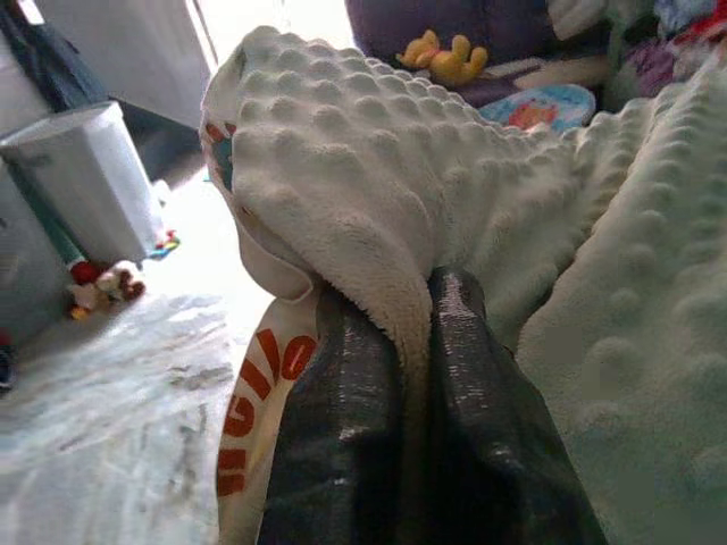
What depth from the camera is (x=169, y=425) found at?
112.7 cm

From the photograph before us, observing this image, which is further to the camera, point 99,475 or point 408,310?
point 99,475

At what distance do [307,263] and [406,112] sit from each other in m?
0.07

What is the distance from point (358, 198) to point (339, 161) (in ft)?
0.04

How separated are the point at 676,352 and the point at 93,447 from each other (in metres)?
1.32

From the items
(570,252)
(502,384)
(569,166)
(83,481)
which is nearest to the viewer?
(502,384)

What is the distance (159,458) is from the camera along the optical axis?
3.471 feet

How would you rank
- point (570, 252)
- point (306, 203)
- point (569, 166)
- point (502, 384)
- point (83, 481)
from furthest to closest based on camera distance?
point (83, 481) → point (569, 166) → point (570, 252) → point (306, 203) → point (502, 384)

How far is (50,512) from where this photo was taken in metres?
1.00

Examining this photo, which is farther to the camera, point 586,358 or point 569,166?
point 569,166

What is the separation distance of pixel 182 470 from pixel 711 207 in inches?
44.29

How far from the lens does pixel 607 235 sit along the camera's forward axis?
0.399 feet

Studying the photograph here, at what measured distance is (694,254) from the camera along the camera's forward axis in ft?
0.37

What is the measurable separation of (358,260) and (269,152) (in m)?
0.04

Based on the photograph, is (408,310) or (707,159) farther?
(707,159)

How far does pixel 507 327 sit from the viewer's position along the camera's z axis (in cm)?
10.8

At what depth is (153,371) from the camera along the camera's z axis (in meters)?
1.29

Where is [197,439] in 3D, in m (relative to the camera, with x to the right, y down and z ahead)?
(-0.401, 0.388, 1.079)

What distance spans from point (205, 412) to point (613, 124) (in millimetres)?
1149

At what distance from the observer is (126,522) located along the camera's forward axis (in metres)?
0.95

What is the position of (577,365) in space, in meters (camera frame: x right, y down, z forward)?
(0.042, 0.019, 0.094)

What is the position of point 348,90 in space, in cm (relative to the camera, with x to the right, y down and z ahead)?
(-0.6, -5.4, 13.6)

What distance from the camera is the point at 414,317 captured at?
0.07 meters
